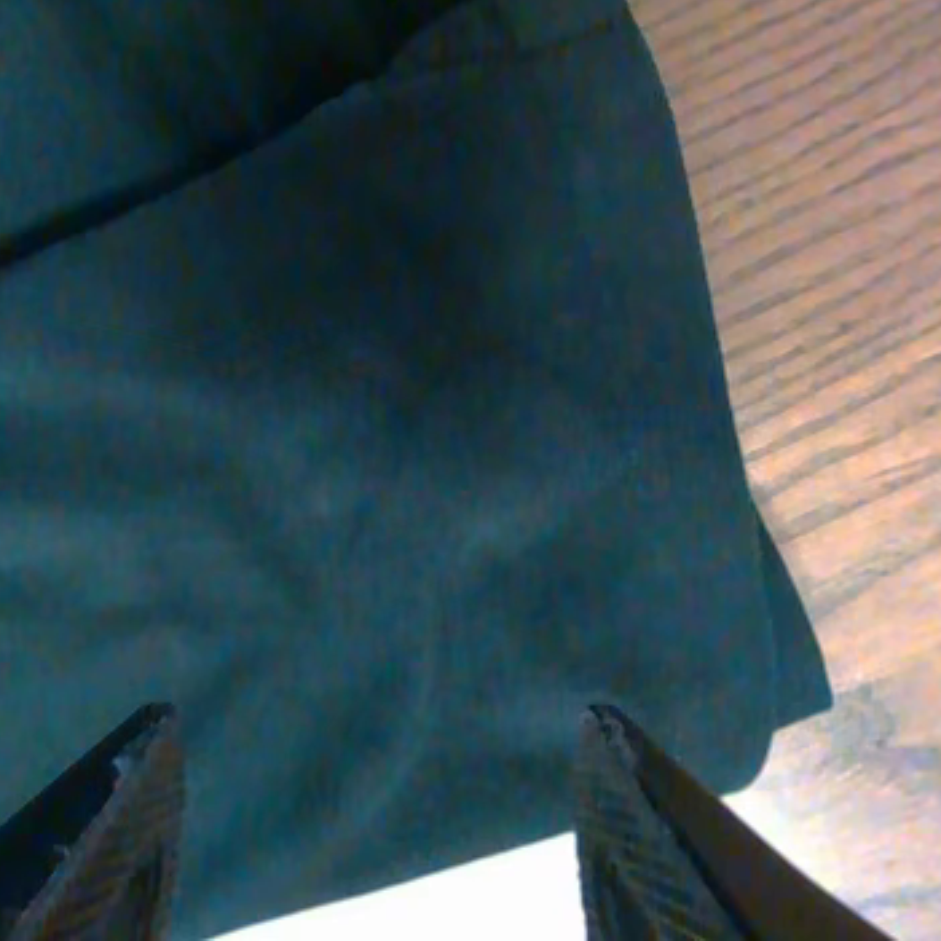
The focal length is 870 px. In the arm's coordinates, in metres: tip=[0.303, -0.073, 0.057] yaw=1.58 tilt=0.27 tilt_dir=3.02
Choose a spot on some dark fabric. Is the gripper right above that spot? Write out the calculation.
Dark fabric: pixel (127, 349)
Where the gripper would land: (366, 585)
Error right in the image ≈ -0.042 m
Error up in the image ≈ 0.043 m
Image right, in the arm's axes = (cos(yaw), sin(yaw)) = (cos(1.58), sin(1.58)) = (-0.009, 1.000)
Image up, in the arm's axes = (-sin(yaw), cos(yaw)) = (-1.000, -0.009)
Move = error right · image right + error up · image up = -0.042 · (-0.009, 1.000) + 0.043 · (-1.000, -0.009) = (-0.043, -0.042) m
Target = tip + move = (0.303, -0.073) + (-0.043, -0.042) = (0.260, -0.115) m
Distance to move = √((-0.043)² + (-0.042)²) = 0.060 m
Lined up (within 0.02 m)? 0.060 ≥ 0.02, so no
